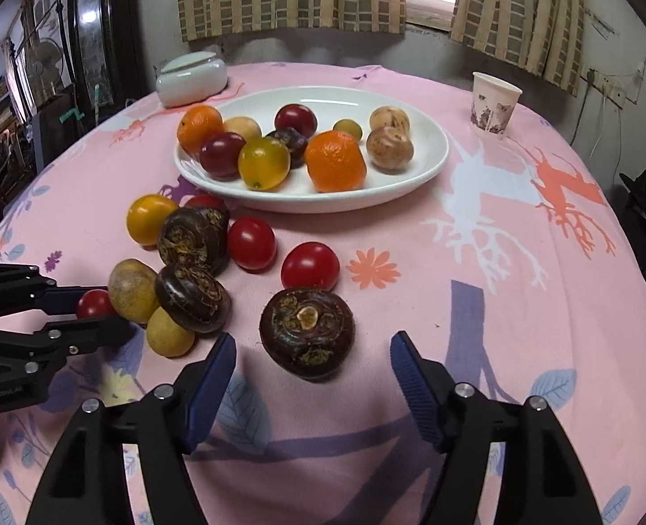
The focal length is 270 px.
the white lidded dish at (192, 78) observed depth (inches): 14
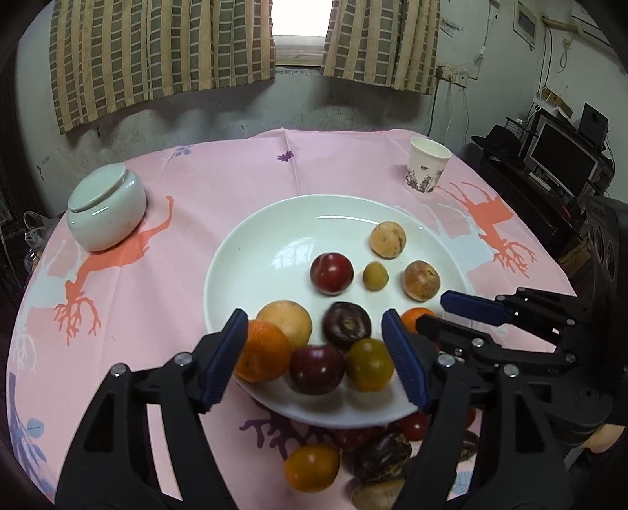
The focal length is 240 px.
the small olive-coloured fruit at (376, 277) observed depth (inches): 9
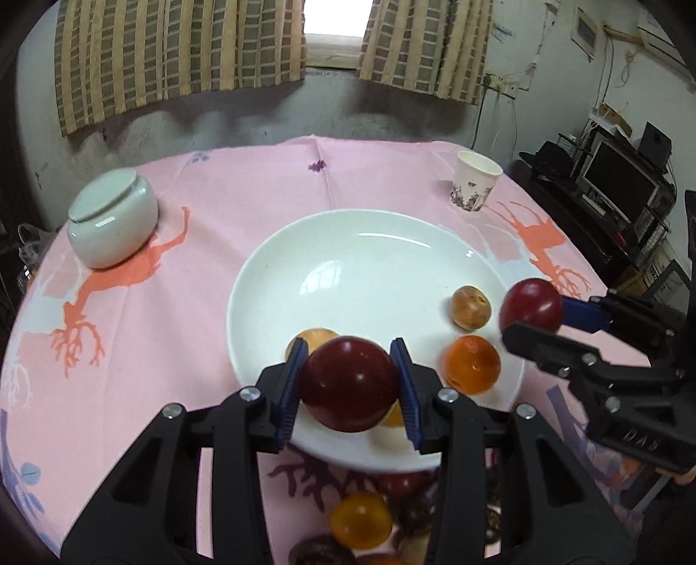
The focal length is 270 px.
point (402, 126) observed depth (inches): 36
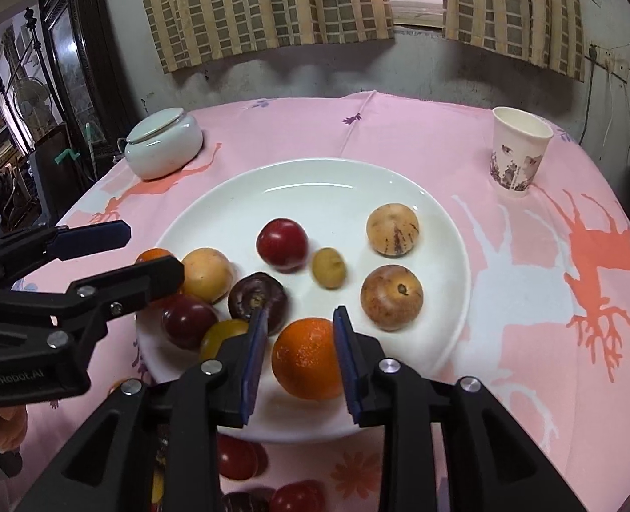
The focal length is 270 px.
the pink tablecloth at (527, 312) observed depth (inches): 6
